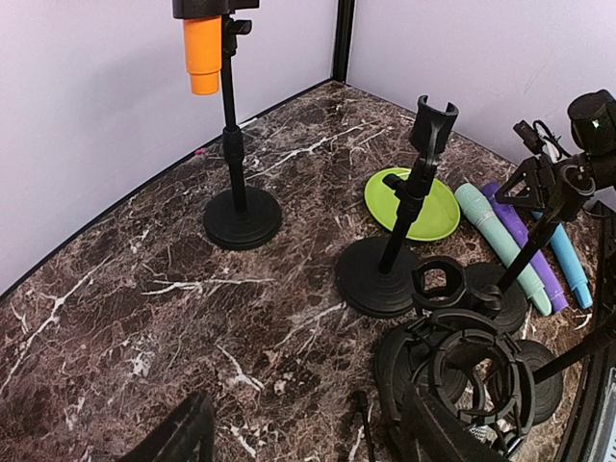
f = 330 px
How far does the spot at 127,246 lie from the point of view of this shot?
42.6 cm
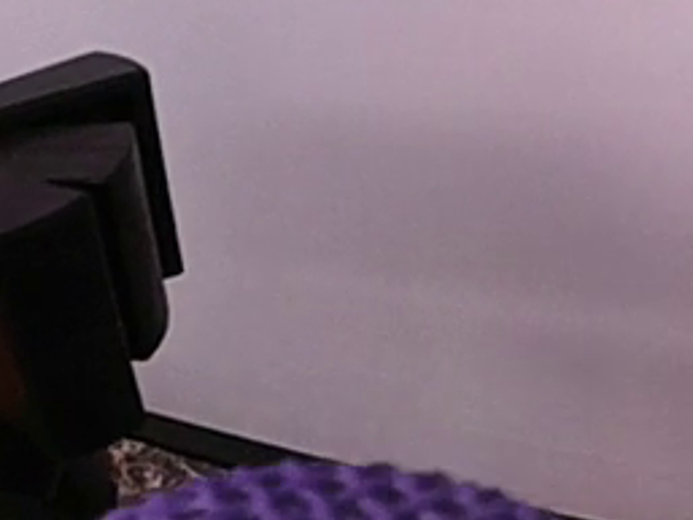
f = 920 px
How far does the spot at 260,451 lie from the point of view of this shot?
51.1 cm
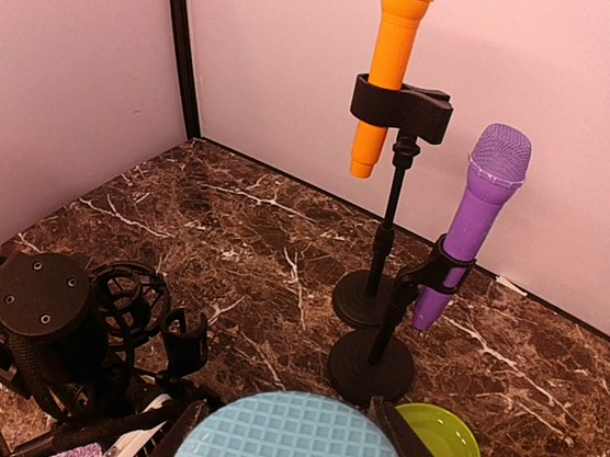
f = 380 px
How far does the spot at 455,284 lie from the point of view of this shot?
33.3 cm
